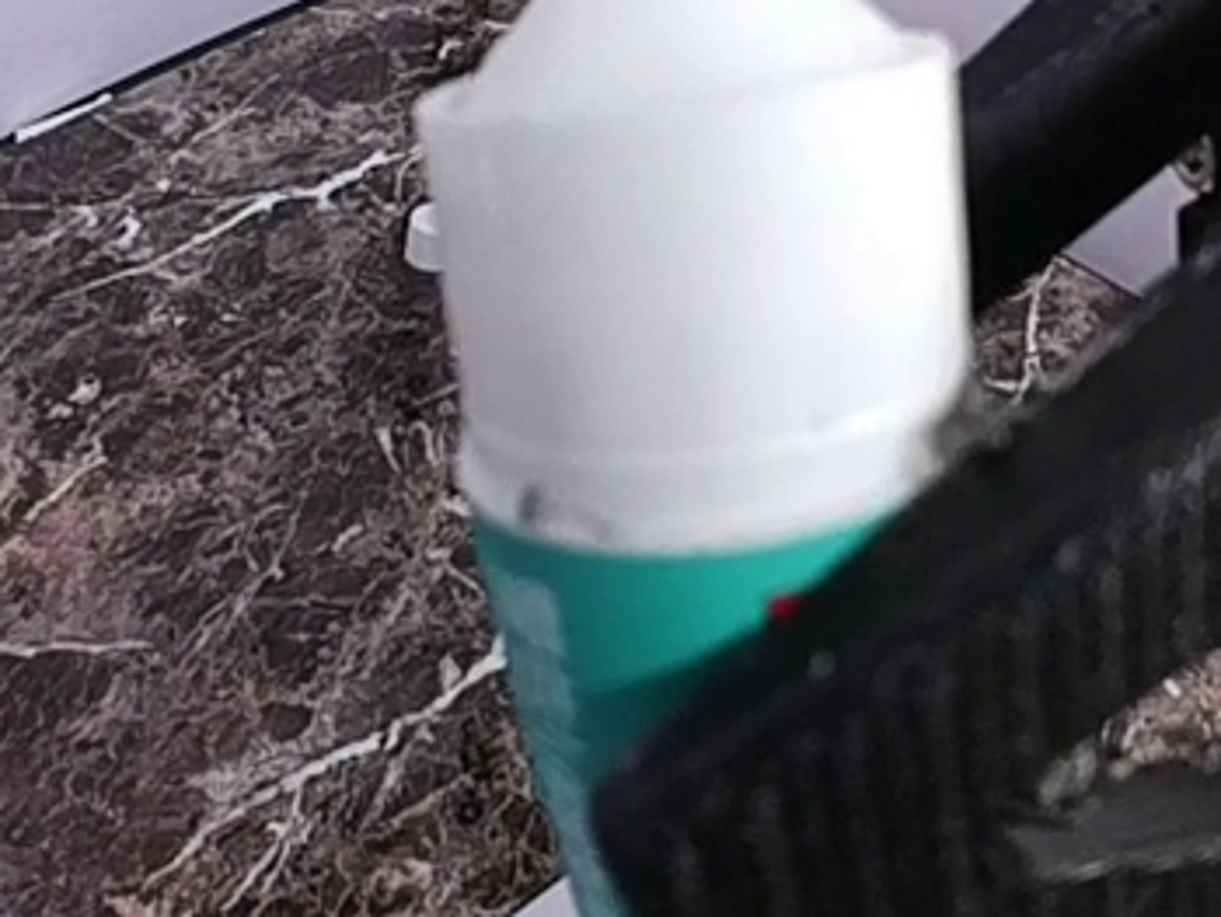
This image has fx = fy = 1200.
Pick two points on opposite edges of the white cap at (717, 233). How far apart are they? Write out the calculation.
Physical size ≈ 2.0 cm
Endpoints: (447, 253), (962, 216)
Apparent size = √((962 − 447)² + (253 − 216)²) = 516 px
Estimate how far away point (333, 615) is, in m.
0.395
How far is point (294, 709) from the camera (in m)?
0.364
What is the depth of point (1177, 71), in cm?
7.5
